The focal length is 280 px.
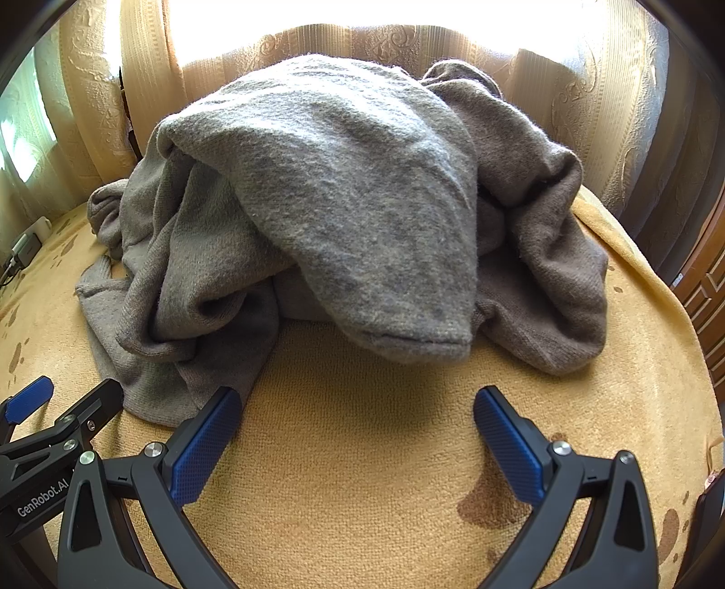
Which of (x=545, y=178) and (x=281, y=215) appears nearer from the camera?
(x=281, y=215)

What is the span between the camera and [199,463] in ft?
0.233

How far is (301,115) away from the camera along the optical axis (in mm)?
85

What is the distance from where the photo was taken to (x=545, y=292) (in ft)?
0.407

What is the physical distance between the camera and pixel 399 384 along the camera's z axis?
0.387 feet

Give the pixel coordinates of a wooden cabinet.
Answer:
(707, 290)

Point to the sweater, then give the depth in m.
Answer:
(354,204), 0.082 m

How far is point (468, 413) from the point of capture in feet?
0.355

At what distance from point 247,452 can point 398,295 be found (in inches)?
3.55

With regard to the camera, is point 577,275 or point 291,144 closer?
point 291,144

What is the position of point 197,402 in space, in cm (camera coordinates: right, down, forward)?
(-7.0, 4.1, 10.3)

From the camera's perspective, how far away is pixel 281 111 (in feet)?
0.275

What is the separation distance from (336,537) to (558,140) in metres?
0.587

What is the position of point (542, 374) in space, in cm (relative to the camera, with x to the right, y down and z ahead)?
(9.2, 3.3, 11.3)

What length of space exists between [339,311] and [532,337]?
94mm

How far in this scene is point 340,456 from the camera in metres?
0.100

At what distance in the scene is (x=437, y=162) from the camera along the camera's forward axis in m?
0.091

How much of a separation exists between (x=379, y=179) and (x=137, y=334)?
0.374 feet
